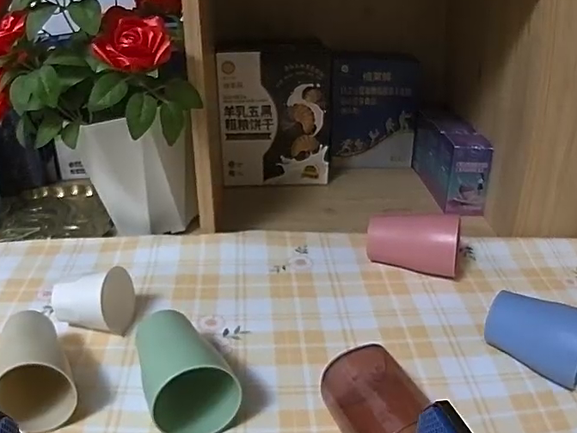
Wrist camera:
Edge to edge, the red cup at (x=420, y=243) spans 0.06 m.
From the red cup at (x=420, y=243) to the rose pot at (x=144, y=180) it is 0.34 m.
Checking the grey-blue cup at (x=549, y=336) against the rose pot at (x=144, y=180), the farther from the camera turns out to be the rose pot.
